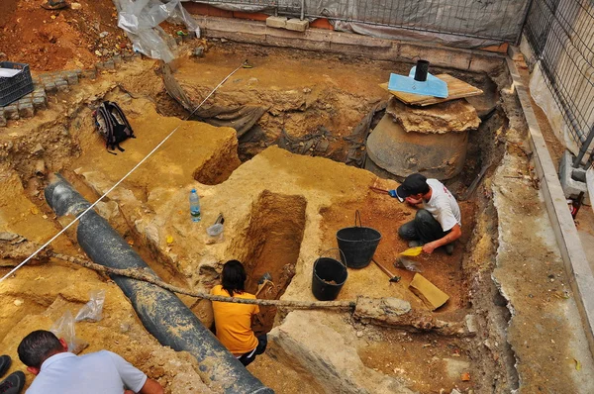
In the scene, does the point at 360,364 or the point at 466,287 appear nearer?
the point at 360,364

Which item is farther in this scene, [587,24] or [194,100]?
[194,100]

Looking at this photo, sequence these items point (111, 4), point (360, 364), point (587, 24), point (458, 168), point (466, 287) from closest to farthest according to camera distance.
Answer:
1. point (360, 364)
2. point (466, 287)
3. point (587, 24)
4. point (458, 168)
5. point (111, 4)

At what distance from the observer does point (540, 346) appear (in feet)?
10.3

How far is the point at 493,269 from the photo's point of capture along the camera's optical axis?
395cm

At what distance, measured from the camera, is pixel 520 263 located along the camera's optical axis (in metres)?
3.87

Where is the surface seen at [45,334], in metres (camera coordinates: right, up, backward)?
(-1.73, -0.94, -2.96)

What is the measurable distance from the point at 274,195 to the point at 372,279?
1834mm

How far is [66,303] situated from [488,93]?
7.71 m

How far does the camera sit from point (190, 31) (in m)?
9.30

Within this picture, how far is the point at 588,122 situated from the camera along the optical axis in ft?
16.4

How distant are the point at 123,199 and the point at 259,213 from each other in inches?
70.7

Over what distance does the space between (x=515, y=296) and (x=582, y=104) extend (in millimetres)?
3146

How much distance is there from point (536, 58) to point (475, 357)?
5.65 metres

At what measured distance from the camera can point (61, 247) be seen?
526 cm

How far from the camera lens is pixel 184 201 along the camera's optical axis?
219 inches

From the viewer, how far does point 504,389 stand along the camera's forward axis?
3072 mm

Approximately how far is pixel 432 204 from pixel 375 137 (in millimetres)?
2574

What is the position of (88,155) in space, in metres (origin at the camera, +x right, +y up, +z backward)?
(-3.14, 0.62, -6.47)

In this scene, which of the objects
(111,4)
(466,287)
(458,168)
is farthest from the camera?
(111,4)

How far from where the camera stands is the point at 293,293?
4.42 metres

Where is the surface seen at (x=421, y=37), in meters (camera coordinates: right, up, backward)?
(2.46, 3.16, -8.50)

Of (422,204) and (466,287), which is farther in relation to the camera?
(422,204)
